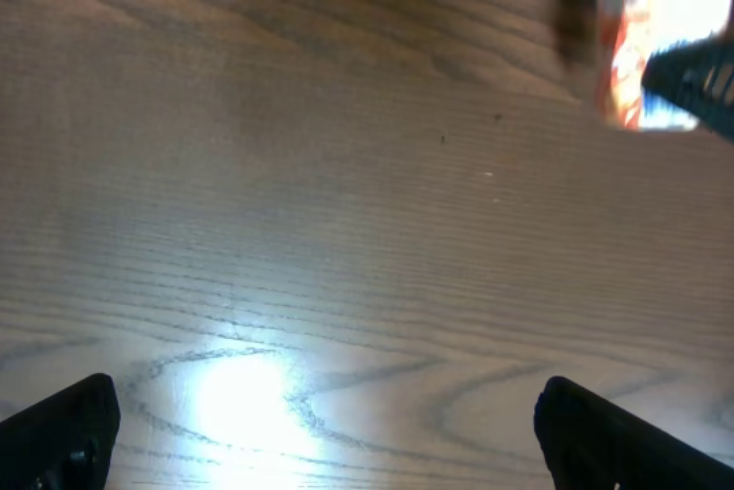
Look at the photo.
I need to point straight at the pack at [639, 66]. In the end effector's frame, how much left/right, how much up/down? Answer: right 150mm; up 58mm
